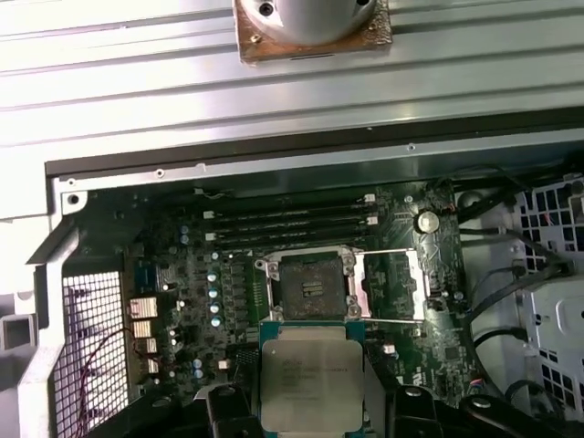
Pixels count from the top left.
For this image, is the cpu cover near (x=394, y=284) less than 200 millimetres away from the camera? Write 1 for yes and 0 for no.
0
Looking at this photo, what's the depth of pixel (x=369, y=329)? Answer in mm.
Close to 334 millimetres.
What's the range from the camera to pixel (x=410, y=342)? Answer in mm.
About 334 millimetres.
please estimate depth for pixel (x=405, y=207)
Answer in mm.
I'd say 342 millimetres.
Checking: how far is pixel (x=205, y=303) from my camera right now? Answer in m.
Looks like 0.339 metres.
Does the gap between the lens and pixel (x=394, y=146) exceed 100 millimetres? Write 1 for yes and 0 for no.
1
